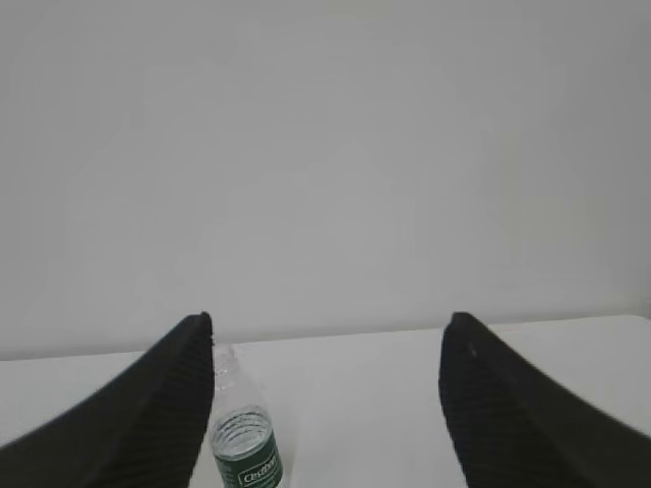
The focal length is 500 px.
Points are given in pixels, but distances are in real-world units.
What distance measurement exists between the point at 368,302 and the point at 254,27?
38.7 cm

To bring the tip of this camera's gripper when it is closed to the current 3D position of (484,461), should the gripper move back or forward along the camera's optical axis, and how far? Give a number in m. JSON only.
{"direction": "back", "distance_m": 0.028}

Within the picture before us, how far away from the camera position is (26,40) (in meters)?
0.58

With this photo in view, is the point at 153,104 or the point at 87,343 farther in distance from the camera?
the point at 87,343

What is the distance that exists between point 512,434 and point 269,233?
598 mm

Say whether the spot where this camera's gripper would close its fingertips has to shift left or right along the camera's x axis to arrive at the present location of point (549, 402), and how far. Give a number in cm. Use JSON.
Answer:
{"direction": "right", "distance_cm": 3.6}

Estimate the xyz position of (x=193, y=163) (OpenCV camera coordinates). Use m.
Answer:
(-0.169, -0.079, 0.631)

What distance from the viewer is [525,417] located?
7.6cm

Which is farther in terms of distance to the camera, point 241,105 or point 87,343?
point 87,343

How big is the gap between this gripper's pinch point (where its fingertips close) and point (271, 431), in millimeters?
388

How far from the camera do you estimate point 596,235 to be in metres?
0.64

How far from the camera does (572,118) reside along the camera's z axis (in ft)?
1.90

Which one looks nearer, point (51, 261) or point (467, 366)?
point (467, 366)

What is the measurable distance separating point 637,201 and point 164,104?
1.923 feet

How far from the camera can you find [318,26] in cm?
55.3

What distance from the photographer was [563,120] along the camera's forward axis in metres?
0.58

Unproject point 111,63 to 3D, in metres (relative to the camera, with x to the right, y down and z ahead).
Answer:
(-0.252, -0.189, 0.585)

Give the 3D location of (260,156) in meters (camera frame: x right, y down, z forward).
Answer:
(-0.083, -0.087, 0.621)

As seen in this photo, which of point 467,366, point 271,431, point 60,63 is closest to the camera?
point 467,366

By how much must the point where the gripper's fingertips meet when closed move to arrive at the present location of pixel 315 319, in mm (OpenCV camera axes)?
(-16, 112, 606)

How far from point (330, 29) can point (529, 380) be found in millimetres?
527

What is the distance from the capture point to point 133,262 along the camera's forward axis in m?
0.70

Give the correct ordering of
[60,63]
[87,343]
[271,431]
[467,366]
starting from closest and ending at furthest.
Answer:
[467,366], [271,431], [60,63], [87,343]

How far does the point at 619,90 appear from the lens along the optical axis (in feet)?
1.84

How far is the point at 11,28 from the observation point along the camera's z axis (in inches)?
22.67

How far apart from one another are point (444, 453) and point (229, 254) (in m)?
0.36

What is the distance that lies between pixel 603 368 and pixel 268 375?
0.40 meters
